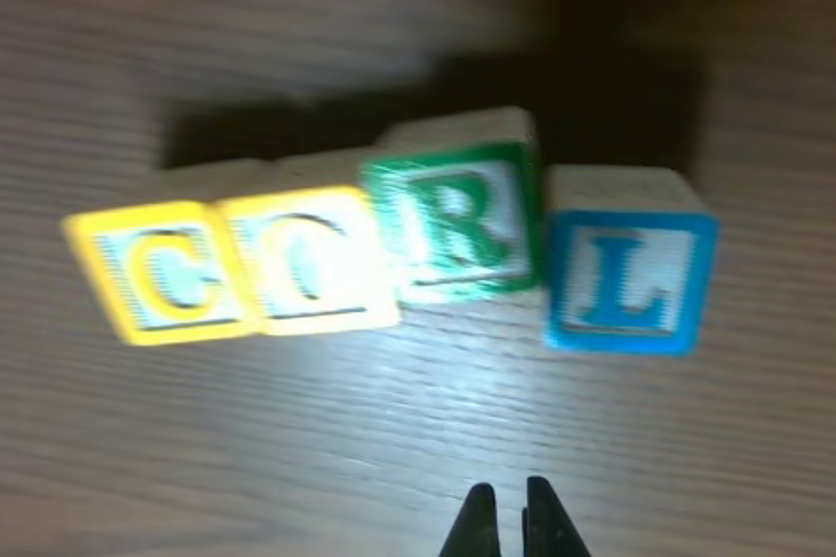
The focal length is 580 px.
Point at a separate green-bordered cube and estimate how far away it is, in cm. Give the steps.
Location: (451, 183)
Edges: (381, 222), (538, 195)
Apparent size = sqrt((538 - 381)^2 + (222 - 195)^2) = 159 px
Physical size ≈ 2.9 cm
Distance = focal length * physical size / apparent size = 580 * 2.9 / 159 = 10.6 cm
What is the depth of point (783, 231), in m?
0.134
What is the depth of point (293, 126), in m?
0.127
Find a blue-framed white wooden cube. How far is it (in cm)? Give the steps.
Location: (632, 227)
Edges: (552, 258), (710, 262)
Apparent size = sqrt((710 - 552)^2 + (262 - 258)^2) = 158 px
Physical size ≈ 2.9 cm
Distance = focal length * physical size / apparent size = 580 * 2.9 / 158 = 10.6 cm
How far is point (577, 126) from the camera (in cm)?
12.4
